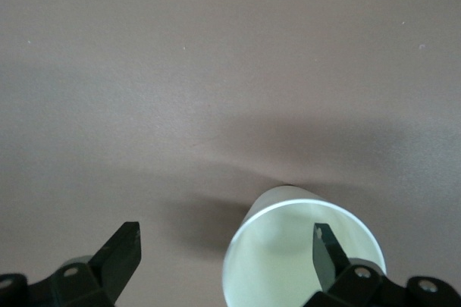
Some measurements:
If the hand keeps moving straight where it points, how far until the fingertips are level with the cup at pixel x=268, y=270, in inches? Roughly is fine. Number only.
1
On which side, left or right, of the fingers is the cup at pixel x=268, y=270?
right
